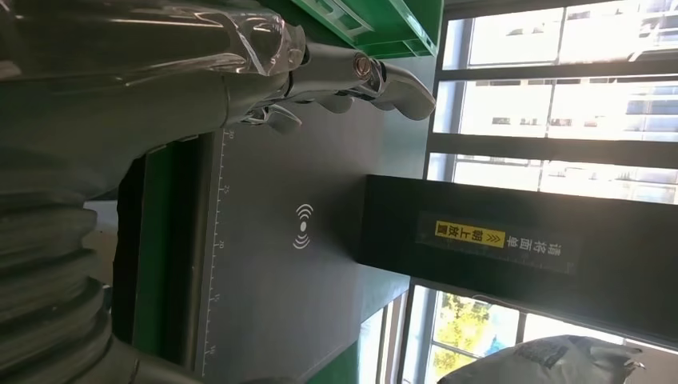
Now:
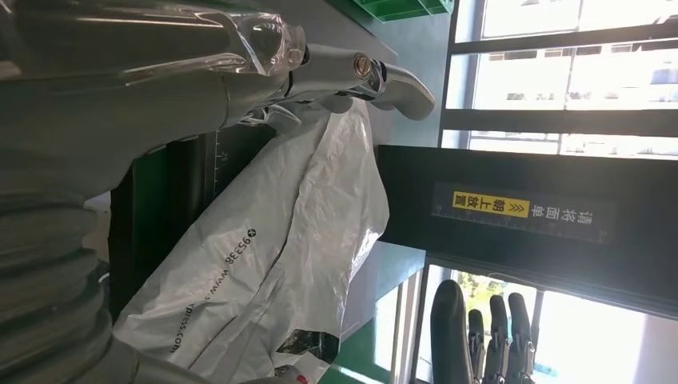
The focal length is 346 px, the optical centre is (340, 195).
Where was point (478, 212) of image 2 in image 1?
[458, 241]
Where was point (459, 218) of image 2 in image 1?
[440, 247]
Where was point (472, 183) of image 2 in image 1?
[454, 214]
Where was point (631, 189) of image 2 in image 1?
[595, 224]
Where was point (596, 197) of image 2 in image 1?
[564, 230]
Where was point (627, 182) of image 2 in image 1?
[591, 218]
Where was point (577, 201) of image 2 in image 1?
[549, 233]
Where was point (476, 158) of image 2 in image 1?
[458, 190]
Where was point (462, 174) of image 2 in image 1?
[444, 205]
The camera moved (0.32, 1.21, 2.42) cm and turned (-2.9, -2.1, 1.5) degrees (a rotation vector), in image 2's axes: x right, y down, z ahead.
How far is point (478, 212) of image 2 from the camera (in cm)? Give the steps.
Match in image 1: (458, 241)
Lens distortion: small
Without the rotation = (458, 241) rotated by (2.9, 2.1, -1.5) degrees = (473, 220)
Disparity in y = 220 - 212 = 8 px, too small to triangulate
Estimated depth: about 40.7 cm
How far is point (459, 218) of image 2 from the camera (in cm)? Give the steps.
Match in image 1: (440, 247)
Lens distortion: small
Without the rotation = (440, 247) rotated by (2.9, 2.1, -1.5) degrees = (454, 227)
Disparity in y = 227 - 218 = 9 px, too small to triangulate
Estimated depth: about 41.9 cm
